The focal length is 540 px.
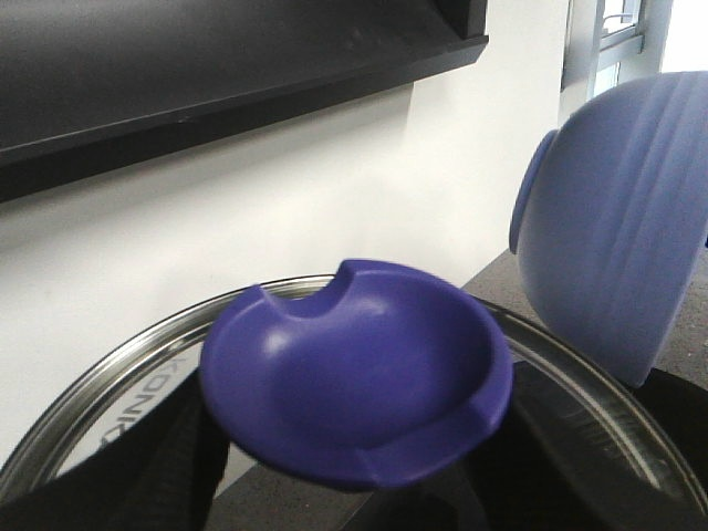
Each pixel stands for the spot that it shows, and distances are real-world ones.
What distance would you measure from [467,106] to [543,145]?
381mm

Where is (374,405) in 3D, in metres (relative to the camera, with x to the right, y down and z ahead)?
(0.004, 0.030, 0.101)

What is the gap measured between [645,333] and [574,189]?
0.204ft

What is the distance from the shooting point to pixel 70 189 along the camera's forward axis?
0.30 metres

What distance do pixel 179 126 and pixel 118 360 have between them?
14.6 centimetres

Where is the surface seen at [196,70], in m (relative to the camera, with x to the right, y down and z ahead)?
(-0.083, -0.091, 0.287)

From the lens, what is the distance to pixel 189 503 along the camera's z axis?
9.8 cm

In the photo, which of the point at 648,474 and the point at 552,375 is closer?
the point at 648,474

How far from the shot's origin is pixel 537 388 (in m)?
0.10

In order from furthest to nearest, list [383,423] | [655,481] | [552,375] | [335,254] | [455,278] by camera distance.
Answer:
[455,278]
[335,254]
[552,375]
[383,423]
[655,481]

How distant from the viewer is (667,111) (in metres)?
0.21

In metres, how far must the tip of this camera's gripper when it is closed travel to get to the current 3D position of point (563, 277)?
0.15

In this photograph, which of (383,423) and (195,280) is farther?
(195,280)

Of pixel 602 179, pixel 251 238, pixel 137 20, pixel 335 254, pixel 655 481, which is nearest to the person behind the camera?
pixel 655 481

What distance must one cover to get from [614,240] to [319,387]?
0.16m

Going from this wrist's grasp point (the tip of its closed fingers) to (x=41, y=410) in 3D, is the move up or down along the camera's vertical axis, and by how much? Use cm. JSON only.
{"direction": "down", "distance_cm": 6.3}

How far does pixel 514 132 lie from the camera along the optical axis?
738 millimetres

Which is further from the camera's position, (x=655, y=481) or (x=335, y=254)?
(x=335, y=254)

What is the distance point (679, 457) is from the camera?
0.480 feet

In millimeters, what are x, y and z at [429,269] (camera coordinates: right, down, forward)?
(89, 31, 643)

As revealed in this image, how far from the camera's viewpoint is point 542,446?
0.314 ft

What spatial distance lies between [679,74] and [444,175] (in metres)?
0.41

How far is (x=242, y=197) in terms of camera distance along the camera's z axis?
0.40 meters

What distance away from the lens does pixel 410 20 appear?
0.43 m

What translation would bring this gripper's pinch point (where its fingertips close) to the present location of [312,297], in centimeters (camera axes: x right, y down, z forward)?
(-0.9, -2.1, 0.5)

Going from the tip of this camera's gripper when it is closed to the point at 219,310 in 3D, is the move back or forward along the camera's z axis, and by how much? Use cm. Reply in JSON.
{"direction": "forward", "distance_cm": 6.3}
